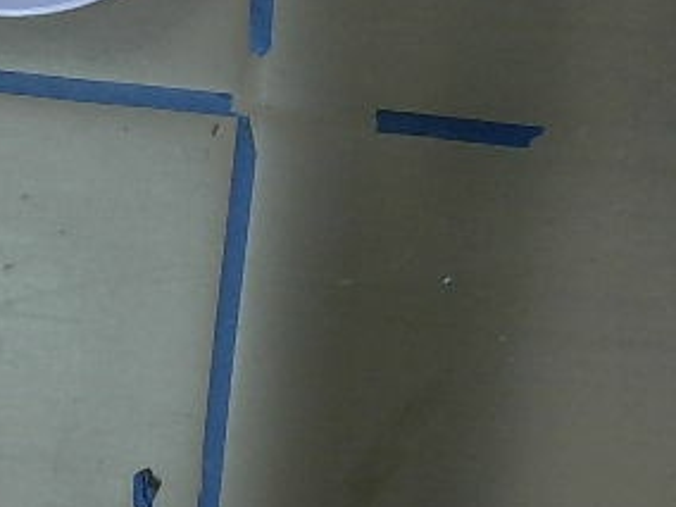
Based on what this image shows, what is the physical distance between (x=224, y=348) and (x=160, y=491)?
0.246 ft

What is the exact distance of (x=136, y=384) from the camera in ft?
1.658

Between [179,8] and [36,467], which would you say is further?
[36,467]

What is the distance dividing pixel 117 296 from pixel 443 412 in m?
0.159

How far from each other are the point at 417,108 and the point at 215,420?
170 millimetres

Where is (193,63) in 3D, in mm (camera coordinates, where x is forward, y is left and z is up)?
(475, 63, 83)

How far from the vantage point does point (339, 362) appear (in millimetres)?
508

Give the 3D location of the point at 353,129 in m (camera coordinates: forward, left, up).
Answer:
(0.485, -0.007, 0.055)

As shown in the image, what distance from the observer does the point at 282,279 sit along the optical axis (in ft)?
1.636

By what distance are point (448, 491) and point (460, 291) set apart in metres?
0.096

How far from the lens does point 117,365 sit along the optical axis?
50.3 cm

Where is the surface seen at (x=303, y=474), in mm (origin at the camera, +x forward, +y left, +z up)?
(519, 16, -102)

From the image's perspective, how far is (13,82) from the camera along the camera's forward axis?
1.548 ft

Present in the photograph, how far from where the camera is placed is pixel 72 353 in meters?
0.501

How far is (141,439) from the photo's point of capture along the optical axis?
1.676ft

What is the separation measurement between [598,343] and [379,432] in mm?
108

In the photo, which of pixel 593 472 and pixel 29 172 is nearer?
pixel 29 172

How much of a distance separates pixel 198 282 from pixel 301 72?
10.5 centimetres

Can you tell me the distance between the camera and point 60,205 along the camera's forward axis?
0.486 m

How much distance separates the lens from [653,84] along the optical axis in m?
0.489

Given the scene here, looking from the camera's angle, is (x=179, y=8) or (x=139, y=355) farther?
(x=139, y=355)
